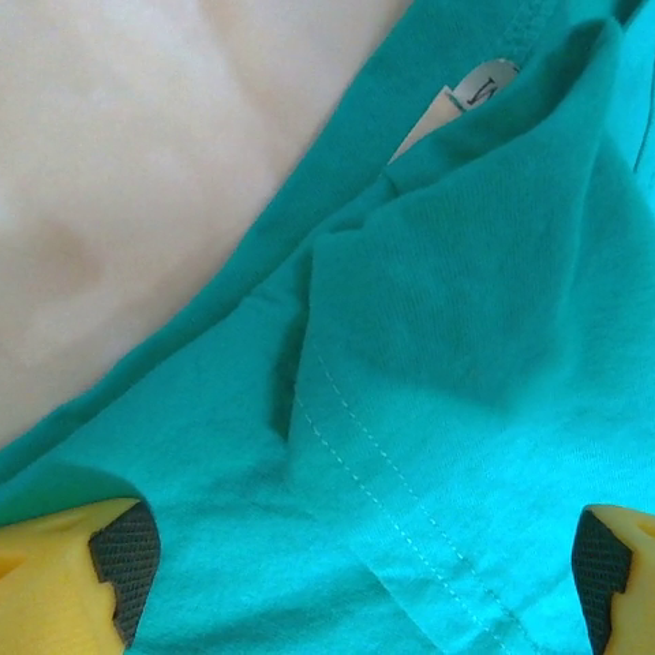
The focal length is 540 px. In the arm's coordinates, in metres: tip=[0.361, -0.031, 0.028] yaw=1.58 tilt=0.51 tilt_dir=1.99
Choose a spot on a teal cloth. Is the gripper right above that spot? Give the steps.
Teal cloth: at (456, 344)
Going straight down, the gripper lands at: (335, 498)
Gap right in the image ~ 0.024 m
Gap up in the image ~ 0.029 m
Image right, in the arm's axes = (cos(yaw), sin(yaw)) = (cos(1.58), sin(1.58)) = (-0.009, 1.000)
Image up, in the arm's axes = (-sin(yaw), cos(yaw)) = (-1.000, -0.009)
Move = gap right * image right + gap up * image up = 0.024 * (-0.009, 1.000) + 0.029 * (-1.000, -0.009) = (-0.029, 0.024) m
New position = tip + move = (0.361, -0.031) + (-0.029, 0.024) = (0.332, -0.007) m
Length of the move = sqrt((-0.029)**2 + 0.024**2) = 0.038 m
Lined up (within 0.02 m)? 0.038 >= 0.02, so no
